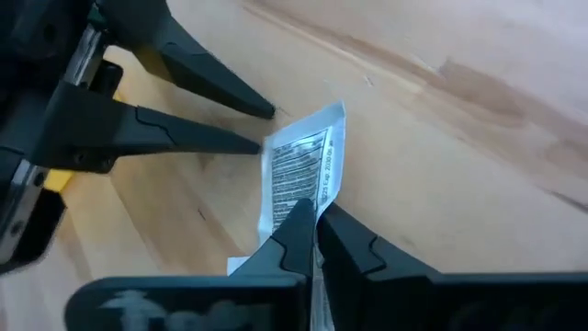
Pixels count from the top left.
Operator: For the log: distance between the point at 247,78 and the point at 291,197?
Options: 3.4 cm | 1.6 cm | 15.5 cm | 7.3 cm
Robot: 7.3 cm
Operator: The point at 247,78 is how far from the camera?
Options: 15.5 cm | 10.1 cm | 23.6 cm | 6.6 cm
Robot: 15.5 cm
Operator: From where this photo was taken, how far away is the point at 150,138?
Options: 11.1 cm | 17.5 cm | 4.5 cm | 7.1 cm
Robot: 11.1 cm
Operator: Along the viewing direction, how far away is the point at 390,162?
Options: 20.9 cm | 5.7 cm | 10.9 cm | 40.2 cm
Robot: 10.9 cm
